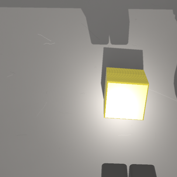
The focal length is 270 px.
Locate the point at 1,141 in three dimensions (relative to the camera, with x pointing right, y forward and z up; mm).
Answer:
(-64, 204, -39)

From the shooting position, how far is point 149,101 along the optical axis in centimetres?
18.4

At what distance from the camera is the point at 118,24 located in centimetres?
16.3

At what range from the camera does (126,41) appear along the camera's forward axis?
16.8cm

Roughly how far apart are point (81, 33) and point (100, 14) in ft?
0.05

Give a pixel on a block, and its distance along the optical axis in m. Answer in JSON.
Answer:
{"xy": [125, 93], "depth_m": 0.156}

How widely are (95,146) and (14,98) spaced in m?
0.07

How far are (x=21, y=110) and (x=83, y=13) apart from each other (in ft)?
0.26

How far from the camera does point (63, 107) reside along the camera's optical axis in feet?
0.62

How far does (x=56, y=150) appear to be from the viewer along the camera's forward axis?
0.20 metres

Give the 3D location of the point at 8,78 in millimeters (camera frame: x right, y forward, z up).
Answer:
(-53, 182, 7)

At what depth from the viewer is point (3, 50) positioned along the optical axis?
0.571 ft

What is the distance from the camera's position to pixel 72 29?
16.6 cm

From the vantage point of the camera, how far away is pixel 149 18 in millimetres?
161
